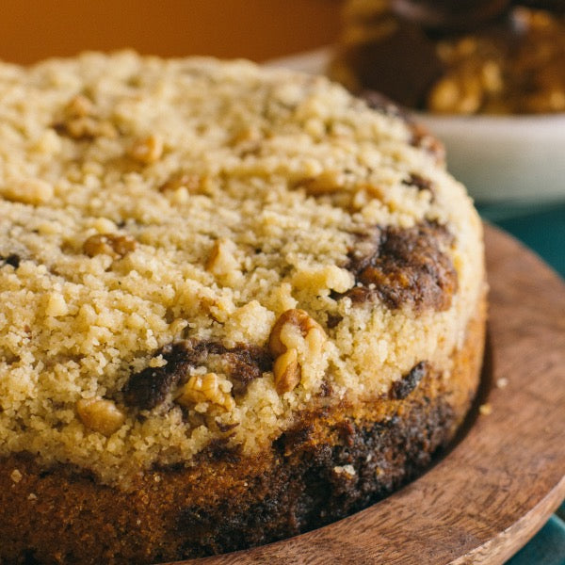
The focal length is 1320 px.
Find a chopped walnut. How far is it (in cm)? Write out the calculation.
Location: (293, 343)
Edges: (280, 394), (303, 310)
Size in pixels = sqrt((303 - 280)^2 + (394 - 310)^2) = 87 px
Actual size ≈ 2.3 cm
Distance = focal length * actual size / size in pixels = 1320 * 2.3 / 87 = 34.9 cm
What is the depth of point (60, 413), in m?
0.337
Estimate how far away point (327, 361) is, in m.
0.353
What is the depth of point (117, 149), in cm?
43.4
